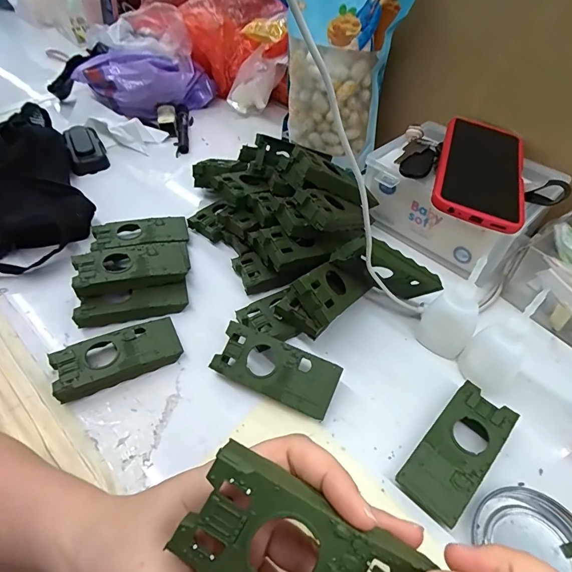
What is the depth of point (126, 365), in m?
0.336
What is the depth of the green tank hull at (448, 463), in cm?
29.7
